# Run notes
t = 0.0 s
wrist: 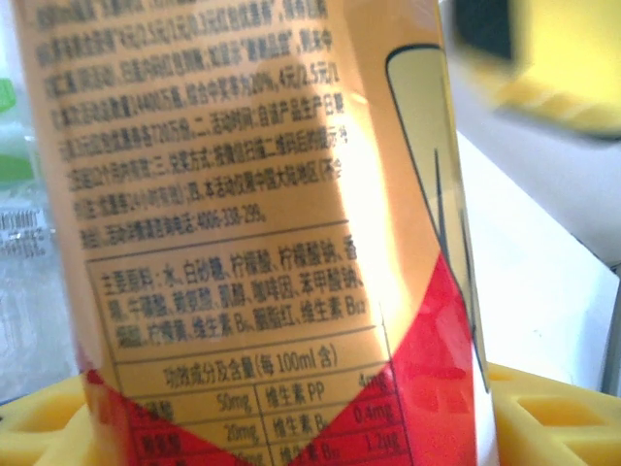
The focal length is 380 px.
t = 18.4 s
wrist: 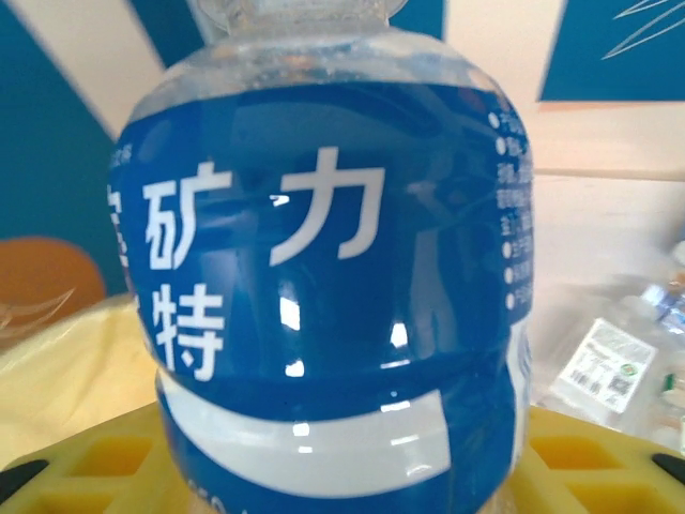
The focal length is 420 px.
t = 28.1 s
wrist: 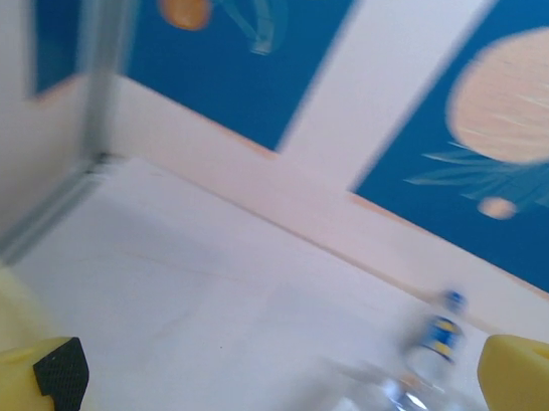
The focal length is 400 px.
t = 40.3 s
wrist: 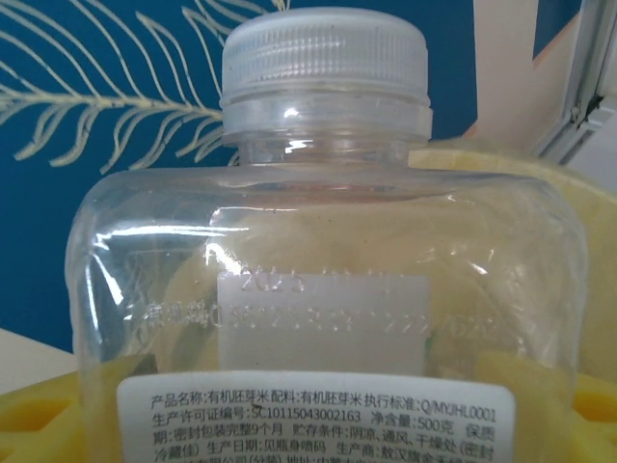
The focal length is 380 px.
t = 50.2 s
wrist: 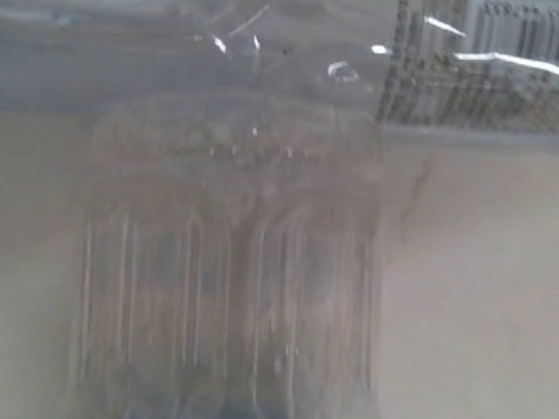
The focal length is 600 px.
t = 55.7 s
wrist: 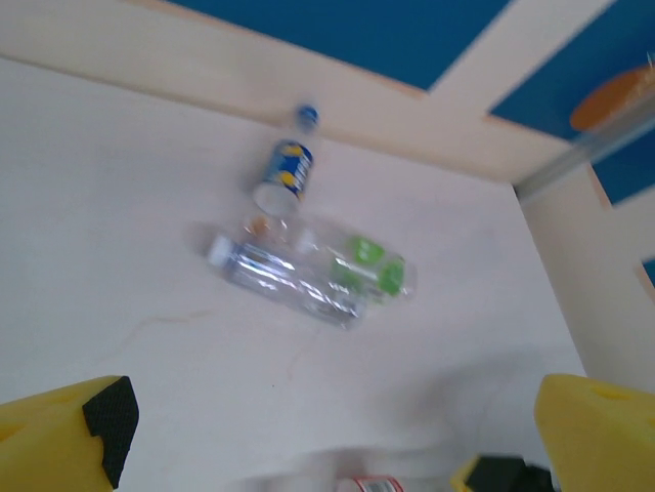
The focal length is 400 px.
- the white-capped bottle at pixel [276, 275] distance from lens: 19 inches
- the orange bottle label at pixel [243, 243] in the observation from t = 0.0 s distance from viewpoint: 2 inches
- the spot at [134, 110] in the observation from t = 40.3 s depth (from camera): 8 inches
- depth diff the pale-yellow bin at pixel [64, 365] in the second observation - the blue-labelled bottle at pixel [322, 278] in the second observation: 8 inches
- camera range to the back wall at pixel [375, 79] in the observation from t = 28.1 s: 19 inches
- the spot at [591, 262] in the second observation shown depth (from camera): 21 inches
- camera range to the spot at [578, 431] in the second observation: 3 inches
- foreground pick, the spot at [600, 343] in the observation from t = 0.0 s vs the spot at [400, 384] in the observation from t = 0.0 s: the spot at [400, 384] in the observation from t = 0.0 s
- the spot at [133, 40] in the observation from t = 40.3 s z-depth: 7 inches
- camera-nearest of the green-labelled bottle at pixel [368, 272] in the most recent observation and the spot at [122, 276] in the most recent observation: the spot at [122, 276] in the most recent observation
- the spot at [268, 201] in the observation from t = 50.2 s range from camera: 6 inches
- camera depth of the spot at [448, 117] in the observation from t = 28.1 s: 20 inches
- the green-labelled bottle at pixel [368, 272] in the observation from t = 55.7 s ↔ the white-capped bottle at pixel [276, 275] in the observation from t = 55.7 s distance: 4 inches
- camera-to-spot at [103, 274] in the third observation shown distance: 19 inches
